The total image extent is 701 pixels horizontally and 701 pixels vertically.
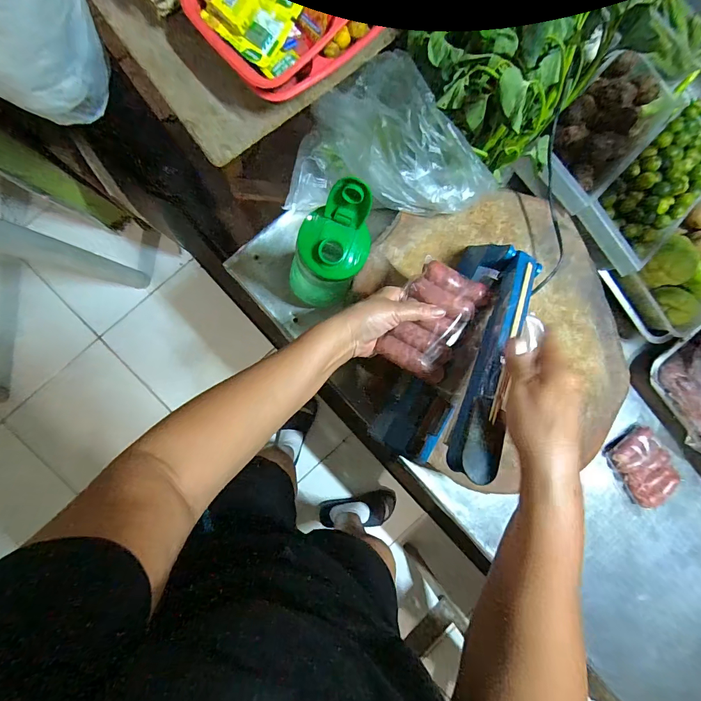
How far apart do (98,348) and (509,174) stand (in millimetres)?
1235

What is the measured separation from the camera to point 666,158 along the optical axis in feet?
1.810

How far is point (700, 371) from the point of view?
23.94 inches

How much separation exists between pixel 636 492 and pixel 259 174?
3.822ft

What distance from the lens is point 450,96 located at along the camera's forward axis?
0.434 metres

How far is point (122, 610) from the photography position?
204mm

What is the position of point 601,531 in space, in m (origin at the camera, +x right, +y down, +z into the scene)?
(0.463, 0.335, 0.680)

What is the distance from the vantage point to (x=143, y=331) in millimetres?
1198

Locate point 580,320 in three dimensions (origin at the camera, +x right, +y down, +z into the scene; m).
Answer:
(0.345, -0.045, 0.553)

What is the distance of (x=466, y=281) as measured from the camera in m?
0.431

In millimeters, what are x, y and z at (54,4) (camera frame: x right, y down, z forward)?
(-288, -336, 358)

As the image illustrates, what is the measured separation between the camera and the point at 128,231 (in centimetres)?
111.2

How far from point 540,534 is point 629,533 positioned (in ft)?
1.868

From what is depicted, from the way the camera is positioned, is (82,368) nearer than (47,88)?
No

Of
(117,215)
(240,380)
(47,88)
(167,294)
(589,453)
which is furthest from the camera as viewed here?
(167,294)

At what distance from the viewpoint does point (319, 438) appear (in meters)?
1.248

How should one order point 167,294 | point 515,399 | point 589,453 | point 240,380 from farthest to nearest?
point 167,294 > point 589,453 > point 240,380 > point 515,399

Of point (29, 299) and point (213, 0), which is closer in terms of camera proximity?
point (213, 0)

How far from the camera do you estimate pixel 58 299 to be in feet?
3.593

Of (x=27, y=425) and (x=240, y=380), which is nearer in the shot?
(x=240, y=380)

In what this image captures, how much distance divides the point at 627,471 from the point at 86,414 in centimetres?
145.3

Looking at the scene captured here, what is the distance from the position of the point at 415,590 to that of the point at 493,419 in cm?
119.7

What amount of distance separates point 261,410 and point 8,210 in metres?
1.315
